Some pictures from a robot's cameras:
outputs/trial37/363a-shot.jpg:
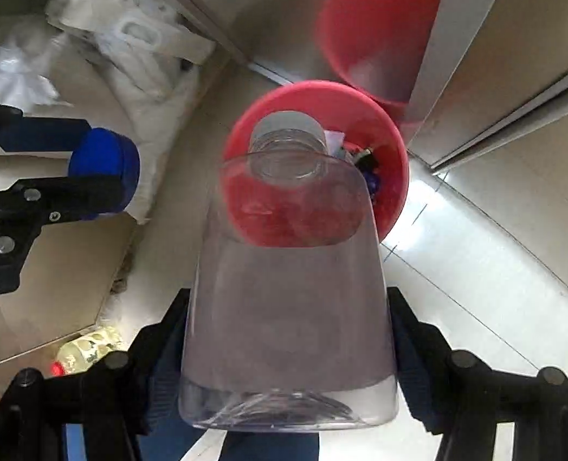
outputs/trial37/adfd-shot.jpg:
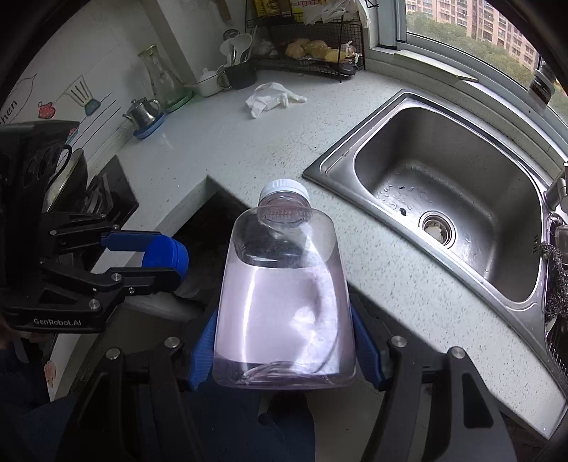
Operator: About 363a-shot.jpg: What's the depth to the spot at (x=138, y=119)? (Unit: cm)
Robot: 42.9 cm.
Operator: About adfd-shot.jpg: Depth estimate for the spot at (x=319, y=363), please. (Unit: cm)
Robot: 9.4 cm.
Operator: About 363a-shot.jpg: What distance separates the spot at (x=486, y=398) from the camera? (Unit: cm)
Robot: 6.1 cm.
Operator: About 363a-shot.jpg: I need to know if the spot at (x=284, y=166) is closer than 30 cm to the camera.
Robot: Yes.
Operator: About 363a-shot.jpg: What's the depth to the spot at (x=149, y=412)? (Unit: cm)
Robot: 7.1 cm.
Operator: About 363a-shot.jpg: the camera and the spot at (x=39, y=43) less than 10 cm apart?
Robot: No.
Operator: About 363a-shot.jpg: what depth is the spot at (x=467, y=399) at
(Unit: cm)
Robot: 6.2 cm.
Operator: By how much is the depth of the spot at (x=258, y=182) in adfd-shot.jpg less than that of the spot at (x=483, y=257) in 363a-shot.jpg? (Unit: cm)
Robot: 17.0 cm.
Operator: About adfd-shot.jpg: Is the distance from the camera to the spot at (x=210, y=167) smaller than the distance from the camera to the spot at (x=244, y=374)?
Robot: No.
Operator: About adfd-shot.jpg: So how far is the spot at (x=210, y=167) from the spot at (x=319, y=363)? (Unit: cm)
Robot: 37.1 cm.
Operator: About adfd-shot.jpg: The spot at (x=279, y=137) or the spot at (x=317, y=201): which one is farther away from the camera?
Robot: The spot at (x=279, y=137).
